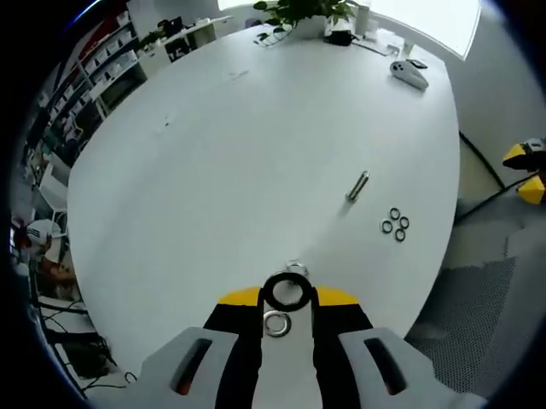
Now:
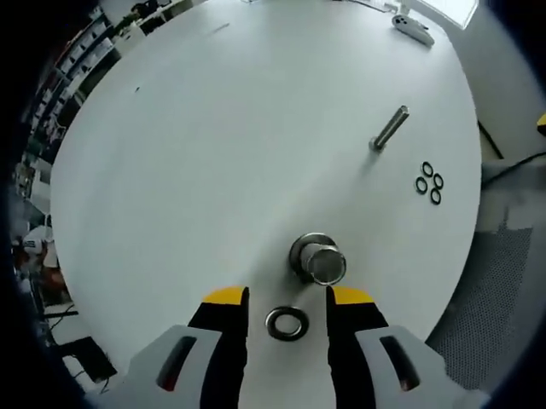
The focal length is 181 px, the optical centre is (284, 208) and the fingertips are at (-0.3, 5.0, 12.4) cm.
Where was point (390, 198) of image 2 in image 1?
[358, 237]
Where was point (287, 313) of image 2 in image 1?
[277, 313]
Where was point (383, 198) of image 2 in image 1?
[352, 237]
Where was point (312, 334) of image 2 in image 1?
[297, 334]
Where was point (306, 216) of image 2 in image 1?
[293, 247]
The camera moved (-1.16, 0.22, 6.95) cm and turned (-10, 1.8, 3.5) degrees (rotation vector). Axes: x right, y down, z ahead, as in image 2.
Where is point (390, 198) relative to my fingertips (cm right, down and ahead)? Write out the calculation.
Match in image 1: (358, 237)
Lens distortion: too large to triangulate
Depth by eye: about 14.9 cm
Right of the camera: about 9.9 cm
Down from the camera: about -1.0 cm
From the fingertips = (right, down, depth) - fingertips = (9.9, -1.0, 14.9) - (-0.3, 5.0, 12.4) = (10.2, -6.0, 2.5) cm
If I closed now, would that point be between the fingertips? no
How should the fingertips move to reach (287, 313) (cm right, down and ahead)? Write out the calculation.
Match in image 1: (277, 313)
Lens distortion: too large to triangulate
Depth by eye: about 13.5 cm
Right of the camera: about 0.2 cm
Down from the camera: about 8.9 cm
From the fingertips = (right, down, depth) - fingertips = (0.2, 8.9, 13.5) - (-0.3, 5.0, 12.4) = (0.5, 3.9, 1.1) cm
If I closed now, would that point be between the fingertips? no
